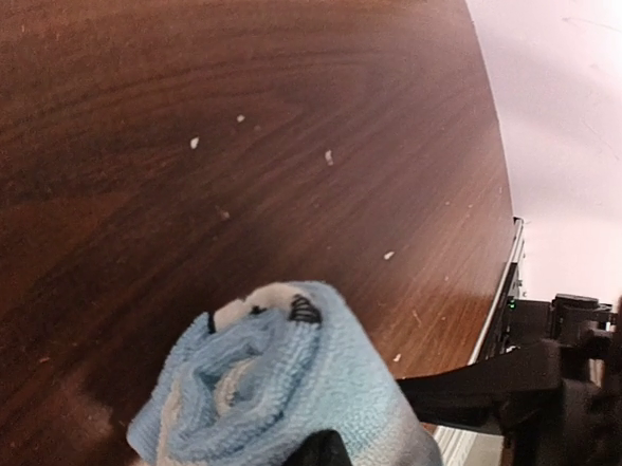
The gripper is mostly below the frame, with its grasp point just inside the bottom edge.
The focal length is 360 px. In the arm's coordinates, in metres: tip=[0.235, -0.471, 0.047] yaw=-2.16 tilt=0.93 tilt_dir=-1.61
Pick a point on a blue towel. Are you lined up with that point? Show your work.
Blue towel: at (281, 367)
Going straight down, the gripper lands at: (234, 410)
Offset right in the image ≈ -0.018 m (measured parallel to the ground, though from here the point appears right of the landing spot)
Offset up in the image ≈ 0.029 m
Image right, in the arm's axes = (cos(yaw), sin(yaw)) = (cos(-2.16), sin(-2.16)) = (-0.556, -0.831)
Image up, in the arm's axes = (-sin(yaw), cos(yaw)) = (0.831, -0.556)
Move = offset right * image right + offset up * image up = -0.018 * (-0.556, -0.831) + 0.029 * (0.831, -0.556) = (0.034, -0.001) m
Goal = tip + move = (0.235, -0.471) + (0.034, -0.001) = (0.269, -0.472) m
Length of the move = sqrt(0.034^2 + (-0.001)^2) = 0.034 m
Lined up (within 0.02 m)? 0.034 >= 0.02, so no
